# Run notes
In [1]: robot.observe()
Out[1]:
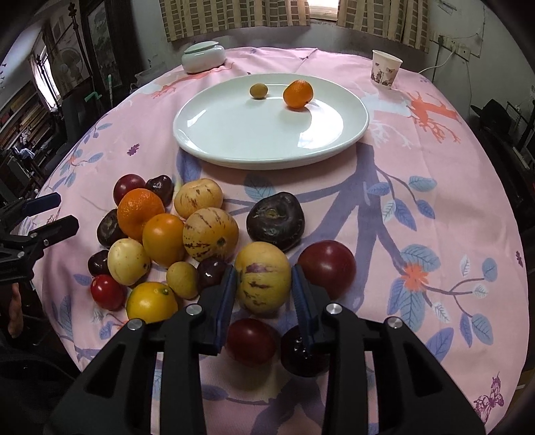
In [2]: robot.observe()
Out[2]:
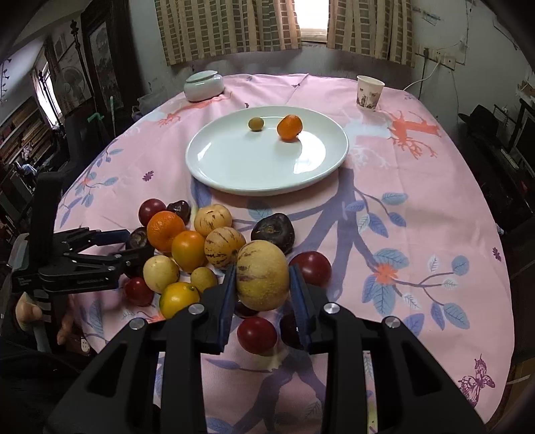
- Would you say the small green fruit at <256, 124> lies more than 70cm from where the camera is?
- Nope
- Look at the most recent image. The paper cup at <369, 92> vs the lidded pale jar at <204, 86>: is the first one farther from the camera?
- Nope
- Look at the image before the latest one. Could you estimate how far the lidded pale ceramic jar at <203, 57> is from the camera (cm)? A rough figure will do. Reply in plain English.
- From the lens, the lidded pale ceramic jar at <203, 57> is about 43cm away.
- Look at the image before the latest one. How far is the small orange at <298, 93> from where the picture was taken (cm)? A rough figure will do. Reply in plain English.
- By my estimate, the small orange at <298, 93> is 24cm from the camera.
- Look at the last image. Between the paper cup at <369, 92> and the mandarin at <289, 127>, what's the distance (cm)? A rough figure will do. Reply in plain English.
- The distance of the paper cup at <369, 92> from the mandarin at <289, 127> is about 27cm.
